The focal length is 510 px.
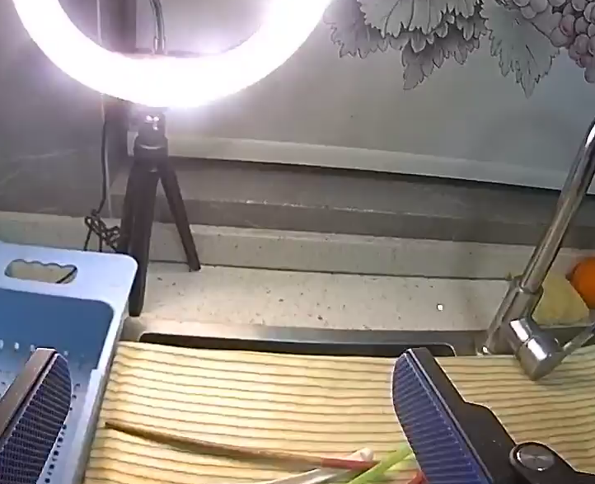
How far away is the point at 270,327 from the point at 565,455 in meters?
0.324

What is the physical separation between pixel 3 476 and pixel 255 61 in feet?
1.225

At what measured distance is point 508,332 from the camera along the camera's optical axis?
48.2cm

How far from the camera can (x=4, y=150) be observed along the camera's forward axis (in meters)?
0.488

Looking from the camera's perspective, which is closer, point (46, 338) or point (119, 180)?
point (46, 338)

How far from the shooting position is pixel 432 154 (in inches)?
23.58

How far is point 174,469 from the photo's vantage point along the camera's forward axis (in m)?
0.340

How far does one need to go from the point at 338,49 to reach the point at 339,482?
1.375 feet

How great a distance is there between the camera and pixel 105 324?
1.348 ft

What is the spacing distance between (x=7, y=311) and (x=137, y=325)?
0.136m

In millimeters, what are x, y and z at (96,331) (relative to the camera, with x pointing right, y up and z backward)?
(-175, -81, -416)

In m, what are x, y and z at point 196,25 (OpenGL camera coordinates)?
(-0.101, 0.224, -0.482)

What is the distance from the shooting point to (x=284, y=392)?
0.415 meters

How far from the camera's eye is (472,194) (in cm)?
63.0

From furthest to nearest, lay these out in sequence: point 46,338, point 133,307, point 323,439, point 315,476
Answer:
1. point 133,307
2. point 46,338
3. point 323,439
4. point 315,476

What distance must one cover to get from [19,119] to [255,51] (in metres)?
0.275

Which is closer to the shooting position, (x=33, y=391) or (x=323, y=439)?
(x=33, y=391)

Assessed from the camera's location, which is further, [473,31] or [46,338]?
[473,31]

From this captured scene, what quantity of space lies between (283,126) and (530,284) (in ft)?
1.038

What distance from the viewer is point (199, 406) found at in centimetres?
38.9

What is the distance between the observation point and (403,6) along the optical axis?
491 mm

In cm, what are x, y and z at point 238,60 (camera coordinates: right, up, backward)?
(-4.6, 14.8, -39.2)

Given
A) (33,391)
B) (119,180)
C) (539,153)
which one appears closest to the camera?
(33,391)
